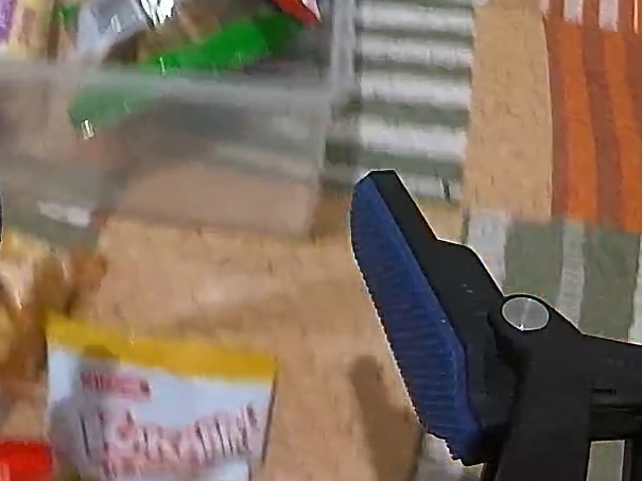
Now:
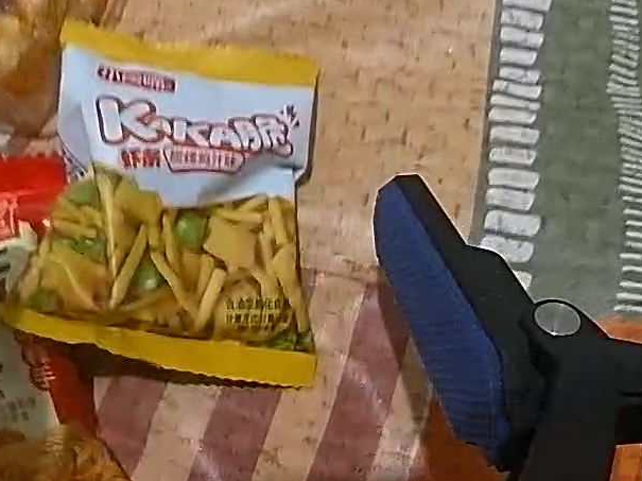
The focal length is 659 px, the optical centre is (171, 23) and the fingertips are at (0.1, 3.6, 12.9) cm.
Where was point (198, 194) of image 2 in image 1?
out of view
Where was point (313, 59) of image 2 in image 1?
[275, 350]
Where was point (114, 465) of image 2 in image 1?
out of view
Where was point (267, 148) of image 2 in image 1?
[228, 452]
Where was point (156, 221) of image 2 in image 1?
out of view
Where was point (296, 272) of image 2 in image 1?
out of view
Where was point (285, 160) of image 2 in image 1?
[243, 456]
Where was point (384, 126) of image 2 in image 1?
[333, 414]
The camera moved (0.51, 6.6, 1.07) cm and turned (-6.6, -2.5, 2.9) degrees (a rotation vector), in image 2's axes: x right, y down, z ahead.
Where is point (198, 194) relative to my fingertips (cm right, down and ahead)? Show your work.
Match in image 1: out of view, so can't triangulate
Estimated depth ≈ 13.8 cm
Right of the camera = (x - centre x) · depth / focal length = (198 - 171) · 13.8 / 659 = 0.6 cm
Down from the camera = (y - centre y) · depth / focal length = (194 - 23) · 13.8 / 659 = 3.6 cm
Offset = (right, down, depth) - fingertips = (0.6, 3.6, 13.8) - (0.1, 3.6, 12.9) = (0.5, 0.0, 0.9) cm
Between the fingers? maybe
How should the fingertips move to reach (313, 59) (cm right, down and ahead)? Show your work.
Match in image 1: (275, 350)
Lens distortion: too large to triangulate
Estimated depth ≈ 17.5 cm
Right of the camera = (x - centre x) · depth / focal length = (313 - 171) · 17.5 / 659 = 3.8 cm
Down from the camera = (y - centre y) · depth / focal length = (59 - 23) · 17.5 / 659 = 1.0 cm
Offset = (right, down, depth) - fingertips = (3.8, 1.0, 17.5) - (0.1, 3.6, 12.9) = (3.7, -2.6, 4.6) cm
Between the fingers? no
